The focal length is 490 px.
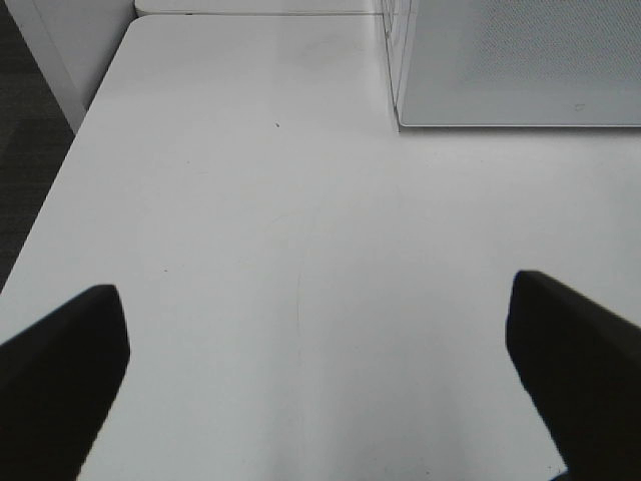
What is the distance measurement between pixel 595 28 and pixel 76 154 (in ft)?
1.68

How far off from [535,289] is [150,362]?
0.33 meters

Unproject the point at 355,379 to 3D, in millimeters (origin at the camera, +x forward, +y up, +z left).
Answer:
(361, -117, -27)

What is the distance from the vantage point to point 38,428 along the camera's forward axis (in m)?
0.09

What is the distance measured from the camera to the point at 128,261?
433 mm

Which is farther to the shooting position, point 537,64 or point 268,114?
point 268,114

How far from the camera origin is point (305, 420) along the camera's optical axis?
1.124 ft

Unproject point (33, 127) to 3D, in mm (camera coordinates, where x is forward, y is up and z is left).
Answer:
(1669, 303, 953)

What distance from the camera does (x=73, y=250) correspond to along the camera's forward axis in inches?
17.40

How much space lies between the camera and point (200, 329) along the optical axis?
0.39 metres

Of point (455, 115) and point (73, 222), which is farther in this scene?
point (455, 115)

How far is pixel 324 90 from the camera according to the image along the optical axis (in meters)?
0.59

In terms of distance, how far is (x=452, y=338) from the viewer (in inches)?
15.00

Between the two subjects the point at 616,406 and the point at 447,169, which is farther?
the point at 447,169

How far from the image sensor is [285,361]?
0.37m

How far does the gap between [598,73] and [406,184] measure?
0.20m

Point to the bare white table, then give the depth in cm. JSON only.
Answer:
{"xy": [249, 199], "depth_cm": 47.8}

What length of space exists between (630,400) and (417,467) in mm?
276
